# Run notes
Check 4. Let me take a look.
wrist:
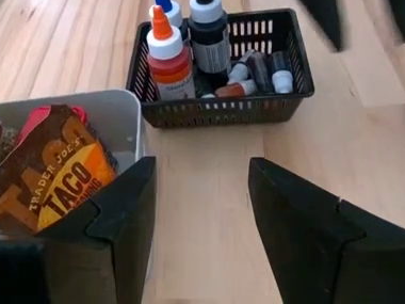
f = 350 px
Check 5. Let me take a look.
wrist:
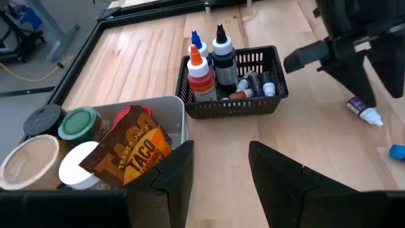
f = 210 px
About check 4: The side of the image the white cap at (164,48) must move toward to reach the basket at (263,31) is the right.
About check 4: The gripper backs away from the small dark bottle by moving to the left.
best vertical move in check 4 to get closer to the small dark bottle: up
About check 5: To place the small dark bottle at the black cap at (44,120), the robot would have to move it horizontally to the left in the image.
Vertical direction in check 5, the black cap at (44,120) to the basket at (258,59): up.
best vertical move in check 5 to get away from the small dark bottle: down
